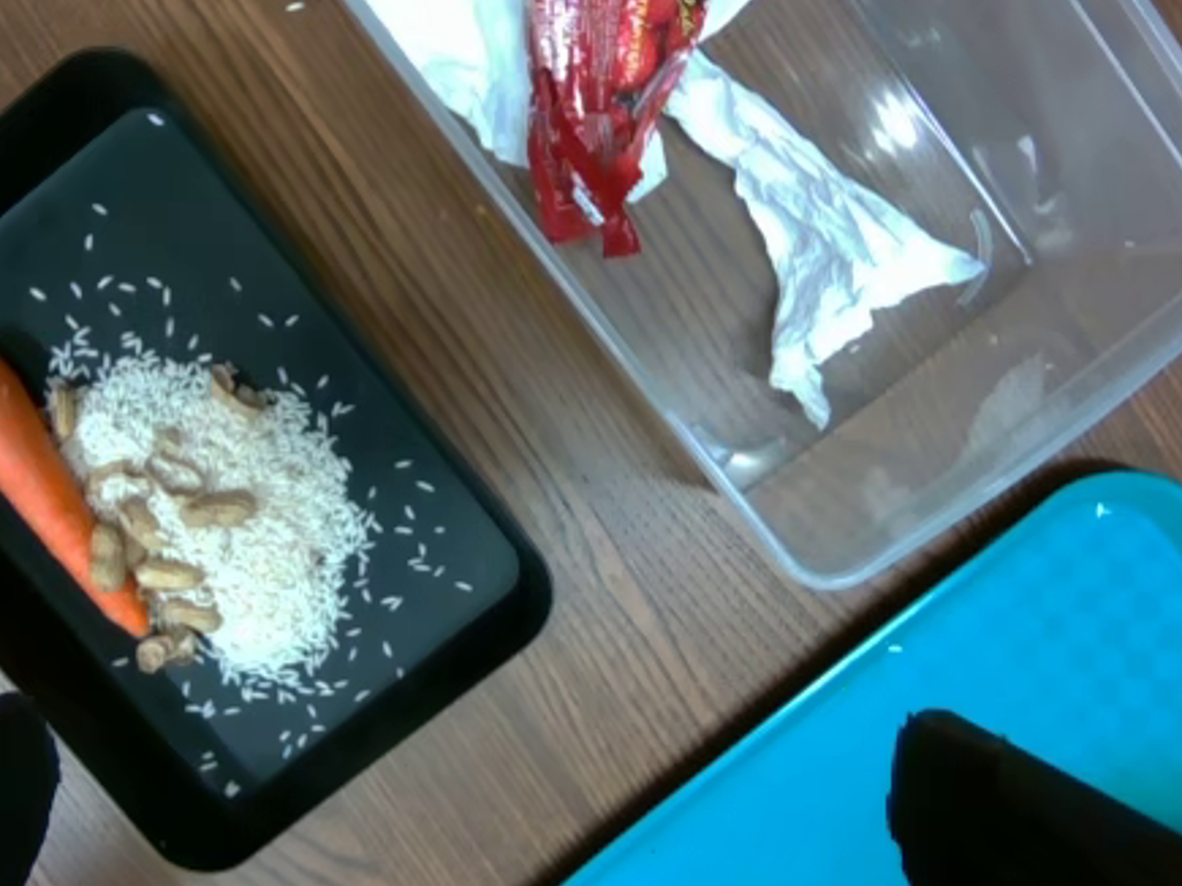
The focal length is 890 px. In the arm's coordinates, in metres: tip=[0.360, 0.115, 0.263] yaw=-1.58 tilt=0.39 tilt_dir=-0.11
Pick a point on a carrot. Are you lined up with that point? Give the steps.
Carrot: at (25, 457)
Where the gripper would land: (450, 471)
Gap right in the picture ~ -0.166 m
Gap up in the picture ~ 0.006 m
Picture right, in the arm's axes = (cos(yaw), sin(yaw)) = (cos(-1.58), sin(-1.58)) = (-0.009, -1.000)
Picture up, in the arm's axes = (-sin(yaw), cos(yaw)) = (1.000, -0.009)
Move = gap right * picture right + gap up * picture up = -0.166 * (-0.009, -1.000) + 0.006 * (1.000, -0.009) = (0.007, 0.166) m
New position = tip + move = (0.360, 0.115) + (0.007, 0.166) = (0.367, 0.281) m
Length of the move = sqrt(0.007**2 + 0.166**2) = 0.166 m
Lined up (within 0.02 m)? 0.166 >= 0.02, so no
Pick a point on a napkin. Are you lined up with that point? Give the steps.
Napkin: at (830, 240)
Where the gripper would land: (450, 471)
Gap right in the picture ~ 0.143 m
Gap up in the picture ~ 0.091 m
Picture right, in the arm's axes = (cos(yaw), sin(yaw)) = (cos(-1.58), sin(-1.58)) = (-0.009, -1.000)
Picture up, in the arm's axes = (-sin(yaw), cos(yaw)) = (1.000, -0.009)
Move = gap right * picture right + gap up * picture up = 0.143 * (-0.009, -1.000) + 0.091 * (1.000, -0.009) = (0.090, -0.144) m
New position = tip + move = (0.360, 0.115) + (0.090, -0.144) = (0.450, -0.029) m
Length of the move = sqrt(0.090**2 + (-0.144)**2) = 0.170 m
Lined up (within 0.02 m)? 0.170 >= 0.02, so no
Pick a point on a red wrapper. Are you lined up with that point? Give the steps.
Red wrapper: at (596, 77)
Where the gripper would land: (450, 471)
Gap right in the picture ~ 0.052 m
Gap up in the picture ~ 0.146 m
Picture right, in the arm's axes = (cos(yaw), sin(yaw)) = (cos(-1.58), sin(-1.58)) = (-0.009, -1.000)
Picture up, in the arm's axes = (-sin(yaw), cos(yaw)) = (1.000, -0.009)
Move = gap right * picture right + gap up * picture up = 0.052 * (-0.009, -1.000) + 0.146 * (1.000, -0.009) = (0.146, -0.053) m
New position = tip + move = (0.360, 0.115) + (0.146, -0.053) = (0.506, 0.062) m
Length of the move = sqrt(0.146**2 + (-0.053)**2) = 0.155 m
Lined up (within 0.02 m)? 0.155 >= 0.02, so no
